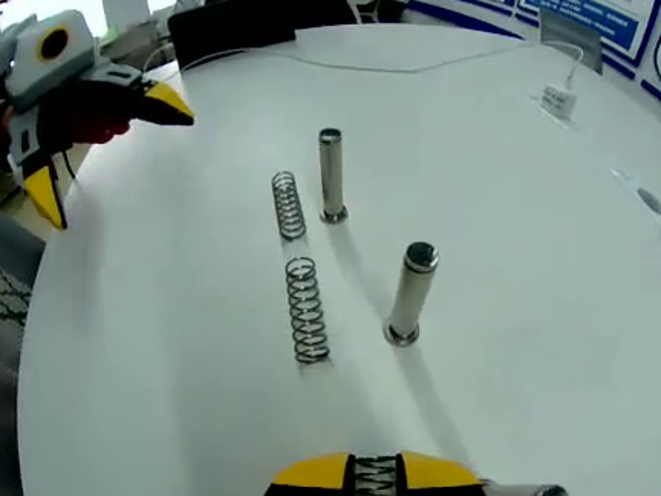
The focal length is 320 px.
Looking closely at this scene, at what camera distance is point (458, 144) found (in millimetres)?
252

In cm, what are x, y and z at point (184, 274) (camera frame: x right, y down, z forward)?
(-8.7, 1.3, 17.8)

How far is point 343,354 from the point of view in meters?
0.141

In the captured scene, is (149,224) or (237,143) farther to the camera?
(237,143)

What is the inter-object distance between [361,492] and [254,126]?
11.64 inches

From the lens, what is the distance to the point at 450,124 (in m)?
0.275

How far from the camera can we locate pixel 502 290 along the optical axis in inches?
6.18

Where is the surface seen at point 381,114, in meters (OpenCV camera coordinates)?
(0.045, -0.130, 0.288)

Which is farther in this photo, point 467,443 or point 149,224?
point 149,224

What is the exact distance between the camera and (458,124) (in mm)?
276

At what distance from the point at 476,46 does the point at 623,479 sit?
722 mm

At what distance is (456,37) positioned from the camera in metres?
0.576

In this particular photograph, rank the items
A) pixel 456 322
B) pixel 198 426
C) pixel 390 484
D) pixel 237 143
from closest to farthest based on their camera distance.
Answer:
1. pixel 390 484
2. pixel 198 426
3. pixel 456 322
4. pixel 237 143

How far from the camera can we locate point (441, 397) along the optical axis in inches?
4.86

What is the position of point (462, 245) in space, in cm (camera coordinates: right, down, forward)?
(7.7, -0.3, 17.8)

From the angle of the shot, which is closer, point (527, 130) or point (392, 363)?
point (392, 363)

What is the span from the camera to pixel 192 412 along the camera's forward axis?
0.414 ft

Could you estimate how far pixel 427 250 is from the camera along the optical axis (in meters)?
0.102

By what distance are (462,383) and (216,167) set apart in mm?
232

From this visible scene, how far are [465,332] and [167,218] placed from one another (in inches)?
8.18

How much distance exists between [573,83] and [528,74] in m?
0.141

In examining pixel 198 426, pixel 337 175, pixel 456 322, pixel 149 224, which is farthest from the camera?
pixel 149 224

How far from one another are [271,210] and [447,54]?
0.460 metres
